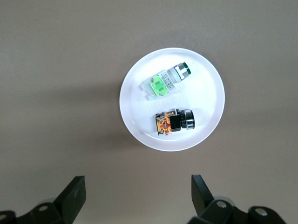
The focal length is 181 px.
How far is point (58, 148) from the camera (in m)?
0.36
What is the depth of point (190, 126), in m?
0.31
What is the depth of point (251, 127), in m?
0.35
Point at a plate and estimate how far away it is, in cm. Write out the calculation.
Position in the image: (205, 93)
Endpoints: (119, 99), (224, 99)
Size in the image = 224 - 119 = 105 px
Actual size ~ 18.4 cm
Distance from the camera = focal length * actual size / size in the image = 181 * 18.4 / 105 = 31.7 cm
